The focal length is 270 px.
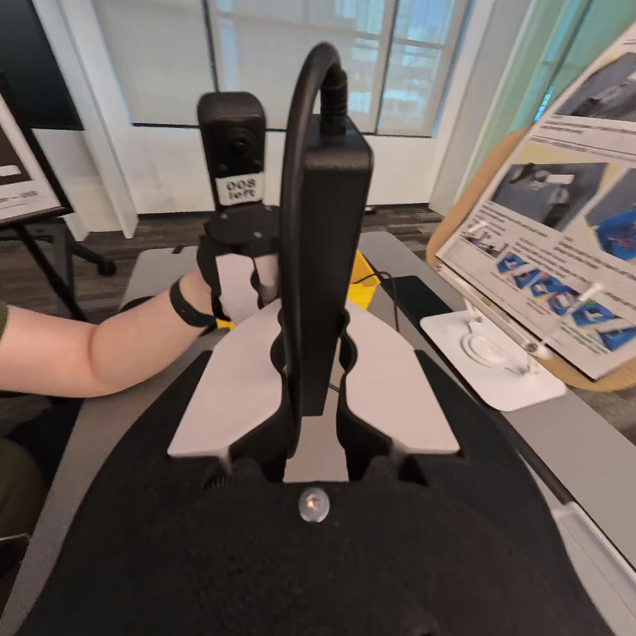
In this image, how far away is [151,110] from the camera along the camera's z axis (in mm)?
2185

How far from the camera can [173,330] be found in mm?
345

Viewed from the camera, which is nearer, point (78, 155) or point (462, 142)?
point (78, 155)

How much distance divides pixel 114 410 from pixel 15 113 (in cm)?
76.6

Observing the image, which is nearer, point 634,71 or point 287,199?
point 287,199

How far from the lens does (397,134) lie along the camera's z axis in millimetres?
2877

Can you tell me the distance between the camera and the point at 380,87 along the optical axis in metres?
2.579

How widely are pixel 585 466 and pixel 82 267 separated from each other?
2634 mm

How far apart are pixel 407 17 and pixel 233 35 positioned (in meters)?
1.510

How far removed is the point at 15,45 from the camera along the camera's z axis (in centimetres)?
88.3

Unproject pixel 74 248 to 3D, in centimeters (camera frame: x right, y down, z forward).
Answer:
(-139.1, -39.4, 152.2)

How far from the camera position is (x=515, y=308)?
0.361 metres

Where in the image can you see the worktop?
(564,444)

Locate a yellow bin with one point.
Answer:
[360,295]

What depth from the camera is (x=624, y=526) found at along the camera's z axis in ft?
1.026

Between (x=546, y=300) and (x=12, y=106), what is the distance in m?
1.120

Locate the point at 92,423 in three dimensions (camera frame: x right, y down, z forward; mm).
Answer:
(-308, 144, 364)

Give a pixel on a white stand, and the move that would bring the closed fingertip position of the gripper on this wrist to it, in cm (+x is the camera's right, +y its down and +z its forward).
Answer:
(488, 361), offset (31.1, 8.6, 33.8)

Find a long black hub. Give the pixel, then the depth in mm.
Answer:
[330,261], 88 mm

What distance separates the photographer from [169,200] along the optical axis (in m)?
2.575
